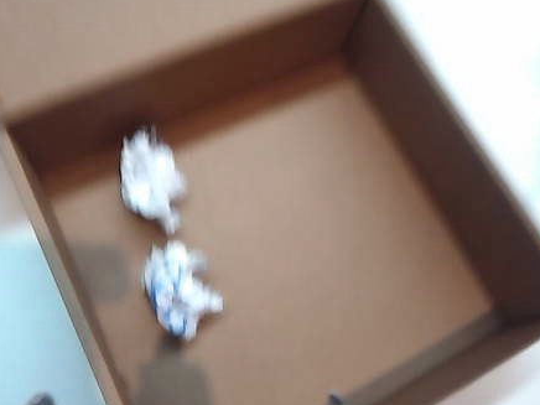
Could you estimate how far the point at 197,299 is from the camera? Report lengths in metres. 0.274 m
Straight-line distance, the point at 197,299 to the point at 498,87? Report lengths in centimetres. 24.3 cm
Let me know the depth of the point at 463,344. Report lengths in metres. 0.312 m
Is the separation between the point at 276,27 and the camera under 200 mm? no
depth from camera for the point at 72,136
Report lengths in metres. 0.283 m
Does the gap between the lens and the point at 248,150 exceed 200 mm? yes
